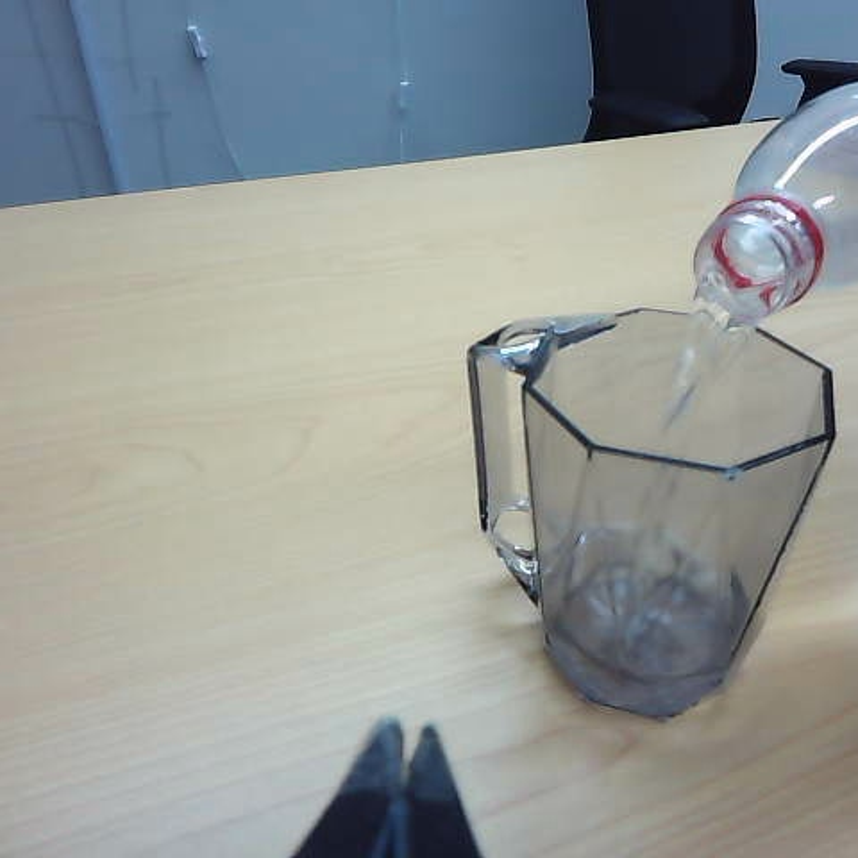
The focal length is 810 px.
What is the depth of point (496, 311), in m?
0.475
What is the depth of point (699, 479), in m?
0.185
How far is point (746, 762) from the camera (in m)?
0.236
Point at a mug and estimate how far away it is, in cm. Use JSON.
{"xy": [644, 522], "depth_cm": 19.7}
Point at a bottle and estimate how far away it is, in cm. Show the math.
Pixel: (835, 204)
Edges: (785, 119), (853, 281)
Span in the image = √((853 − 785)² + (281 − 119)²) = 176 px
Physical span ≈ 5.1 cm
Distance from the camera = focal length × physical span ÷ span in the image = 810 × 5.1 ÷ 176 = 23.5 cm
